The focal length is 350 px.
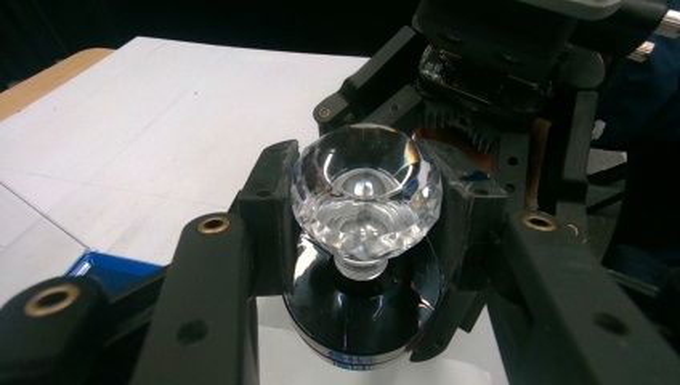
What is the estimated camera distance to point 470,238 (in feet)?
0.25

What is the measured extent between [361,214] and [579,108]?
0.320 ft

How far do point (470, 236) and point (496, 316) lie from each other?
18 millimetres

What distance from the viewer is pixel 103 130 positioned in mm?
337

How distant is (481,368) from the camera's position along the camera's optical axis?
181mm

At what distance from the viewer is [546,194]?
0.13 metres

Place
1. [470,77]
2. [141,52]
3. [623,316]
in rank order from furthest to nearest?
[141,52] → [470,77] → [623,316]

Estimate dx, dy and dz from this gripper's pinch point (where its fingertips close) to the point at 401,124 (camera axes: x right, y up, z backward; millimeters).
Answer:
(21, 24, -37)

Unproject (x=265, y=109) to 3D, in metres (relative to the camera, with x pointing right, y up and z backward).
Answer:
(-0.078, 0.086, -0.361)

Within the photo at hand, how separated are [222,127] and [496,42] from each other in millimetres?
292

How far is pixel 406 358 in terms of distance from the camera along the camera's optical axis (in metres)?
0.18

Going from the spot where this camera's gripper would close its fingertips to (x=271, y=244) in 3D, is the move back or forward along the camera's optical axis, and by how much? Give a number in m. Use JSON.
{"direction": "back", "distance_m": 0.029}

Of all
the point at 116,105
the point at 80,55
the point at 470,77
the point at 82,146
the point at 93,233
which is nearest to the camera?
the point at 470,77

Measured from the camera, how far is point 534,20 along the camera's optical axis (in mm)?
90

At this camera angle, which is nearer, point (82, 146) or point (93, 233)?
point (93, 233)

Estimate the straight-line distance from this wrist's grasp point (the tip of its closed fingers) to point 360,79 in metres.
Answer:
0.06

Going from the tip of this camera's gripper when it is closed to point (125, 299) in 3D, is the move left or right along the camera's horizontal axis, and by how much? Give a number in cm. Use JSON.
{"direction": "left", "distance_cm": 4.6}

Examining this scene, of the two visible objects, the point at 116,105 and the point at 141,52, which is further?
the point at 141,52

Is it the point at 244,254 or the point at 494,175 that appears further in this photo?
the point at 494,175

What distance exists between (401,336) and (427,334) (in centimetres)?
1.0

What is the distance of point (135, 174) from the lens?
0.957ft

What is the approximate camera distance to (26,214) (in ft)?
0.85

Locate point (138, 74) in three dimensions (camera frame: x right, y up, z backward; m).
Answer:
(-0.245, 0.144, -0.419)

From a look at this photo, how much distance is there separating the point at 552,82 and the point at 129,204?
0.28m

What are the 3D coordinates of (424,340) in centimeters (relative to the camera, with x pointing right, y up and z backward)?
(2.8, -4.9, -11.5)

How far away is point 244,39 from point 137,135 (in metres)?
0.66

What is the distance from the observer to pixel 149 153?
31.1cm
